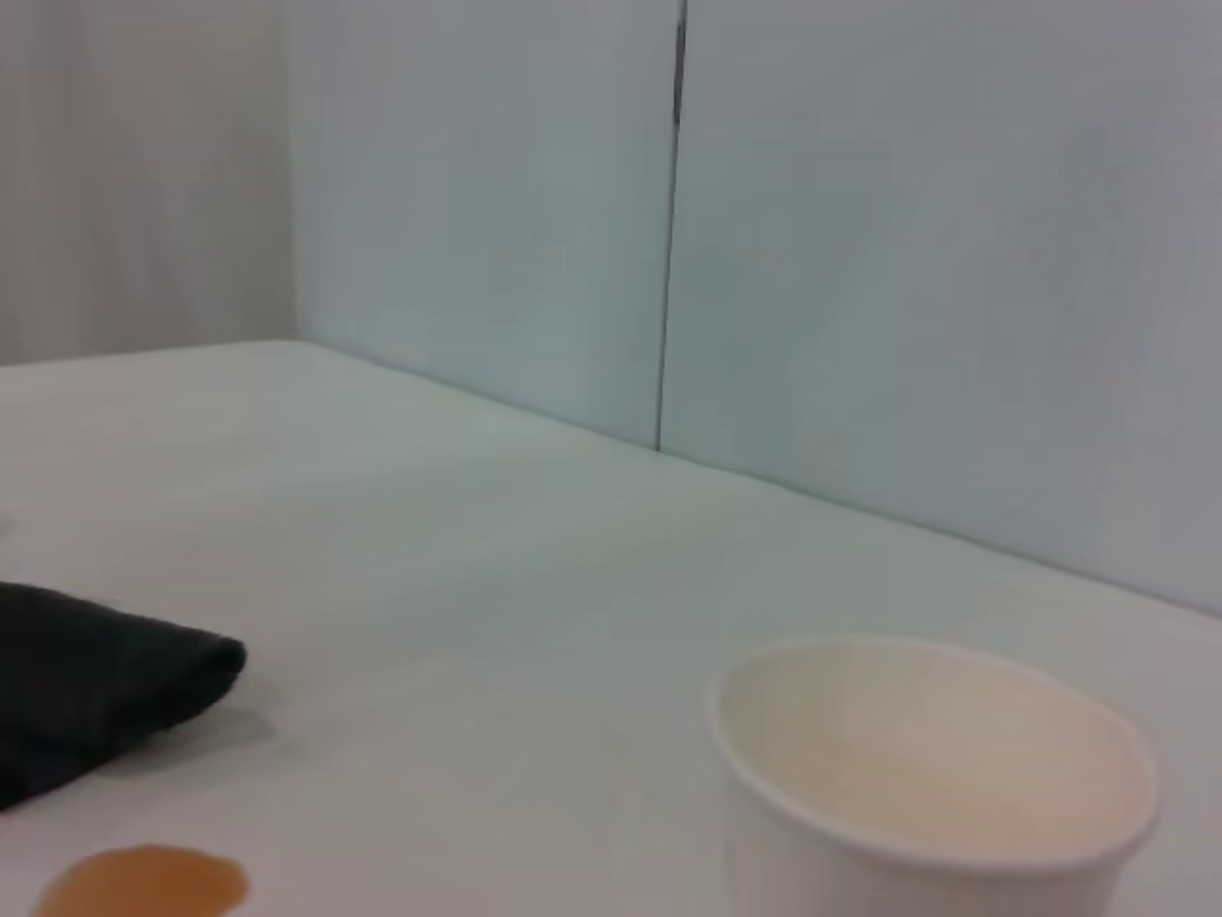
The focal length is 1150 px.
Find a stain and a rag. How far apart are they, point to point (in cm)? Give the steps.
Stain: pixel (144, 885), depth ≈ 27.0 cm
Rag: pixel (96, 690), depth ≈ 30.6 cm
Offset in the image plane ≈ 4.7 cm
Depth offset = 30.6 - 27.0 = 3.6 cm
Straight-line distance = sqrt(offset in the image plane^2 + depth offset^2) = sqrt(4.7^2 + 3.6^2) = 5.9 cm
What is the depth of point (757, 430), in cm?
59.8
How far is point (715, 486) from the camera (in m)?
0.593
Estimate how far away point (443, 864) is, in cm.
28.1
